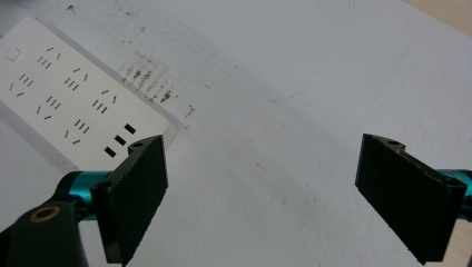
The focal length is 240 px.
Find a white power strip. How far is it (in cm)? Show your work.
Position in the image: (82, 110)
Endpoints: (47, 140), (102, 69)
Apparent span = sqrt((102 - 47)**2 + (140 - 69)**2) = 90 px
Physical span ~ 8.6 cm
Depth = focal length * physical span / apparent span = 240 * 8.6 / 90 = 22.9 cm
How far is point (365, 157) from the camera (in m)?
0.099
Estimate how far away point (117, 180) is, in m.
0.067
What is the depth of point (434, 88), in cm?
25.9
